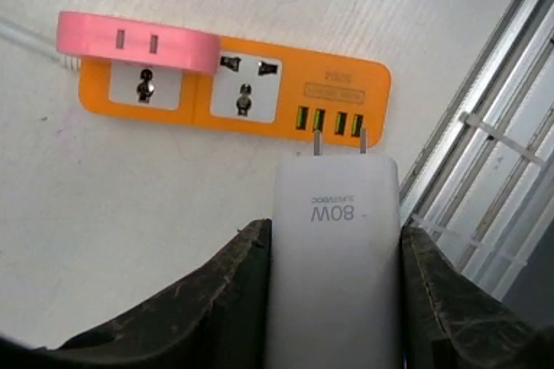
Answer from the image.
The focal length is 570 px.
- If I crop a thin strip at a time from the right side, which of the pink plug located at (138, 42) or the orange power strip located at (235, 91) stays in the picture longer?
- the pink plug
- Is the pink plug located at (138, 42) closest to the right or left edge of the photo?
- left
